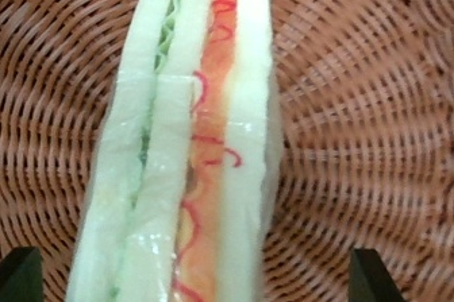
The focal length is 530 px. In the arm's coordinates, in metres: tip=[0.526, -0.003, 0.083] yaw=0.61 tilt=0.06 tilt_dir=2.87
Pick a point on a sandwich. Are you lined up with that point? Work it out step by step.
Sandwich: pixel (188, 190)
Going straight down, the gripper lands at: (199, 256)
Error right in the picture: about -0.001 m
Error up in the picture: about 0.027 m
Picture right, in the arm's axes = (cos(yaw), sin(yaw)) = (cos(0.61), sin(0.61)) = (0.820, 0.573)
Picture up, in the arm's axes = (-sin(yaw), cos(yaw)) = (-0.573, 0.820)
Move = error right * picture right + error up * picture up = -0.001 * (0.820, 0.573) + 0.027 * (-0.573, 0.820) = (-0.016, 0.022) m
New position = tip + move = (0.526, -0.003) + (-0.016, 0.022) = (0.510, 0.019) m
Length of the move = sqrt((-0.016)^2 + 0.022^2) = 0.027 m
Lined up (within 0.02 m)? 0.027 >= 0.02, so no
